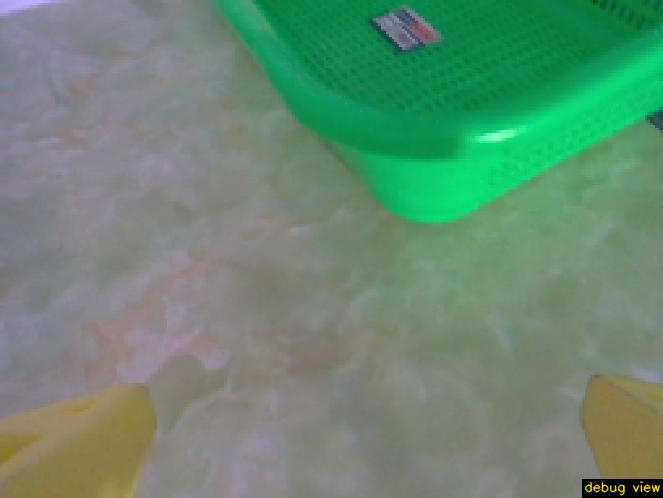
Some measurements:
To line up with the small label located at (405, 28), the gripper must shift right.
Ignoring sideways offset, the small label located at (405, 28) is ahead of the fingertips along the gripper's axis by 10.8 inches.
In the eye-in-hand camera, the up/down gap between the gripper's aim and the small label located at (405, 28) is 3.0 inches up.
